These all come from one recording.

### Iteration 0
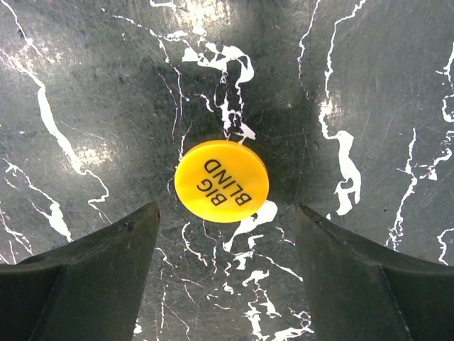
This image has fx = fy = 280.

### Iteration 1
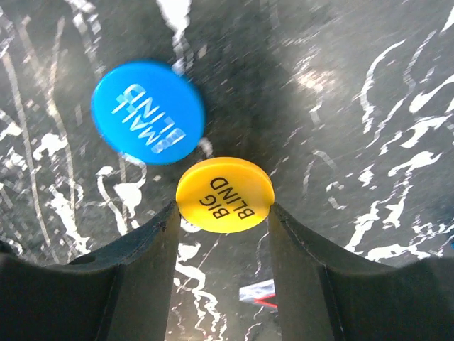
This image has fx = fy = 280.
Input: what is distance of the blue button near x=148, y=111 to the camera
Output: 0.123 m from the camera.
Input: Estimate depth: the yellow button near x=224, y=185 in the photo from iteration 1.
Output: The depth is 0.135 m.
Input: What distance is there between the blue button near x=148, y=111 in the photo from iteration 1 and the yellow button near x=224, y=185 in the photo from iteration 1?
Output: Close to 0.049 m.
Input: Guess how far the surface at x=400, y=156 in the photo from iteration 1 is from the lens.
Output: 0.140 m from the camera.
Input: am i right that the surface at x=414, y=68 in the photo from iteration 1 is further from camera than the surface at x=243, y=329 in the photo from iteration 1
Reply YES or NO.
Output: NO
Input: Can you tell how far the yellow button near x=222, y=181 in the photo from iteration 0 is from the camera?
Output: 0.143 m from the camera.
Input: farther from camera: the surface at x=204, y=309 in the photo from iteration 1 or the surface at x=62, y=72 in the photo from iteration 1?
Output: The surface at x=204, y=309 in the photo from iteration 1, it's more distant.
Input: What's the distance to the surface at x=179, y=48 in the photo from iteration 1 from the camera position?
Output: Around 0.111 m.
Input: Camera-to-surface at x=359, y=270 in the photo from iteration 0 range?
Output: 0.074 m.
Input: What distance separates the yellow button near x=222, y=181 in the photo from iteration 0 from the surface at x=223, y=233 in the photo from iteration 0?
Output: Around 0.044 m, point to point.
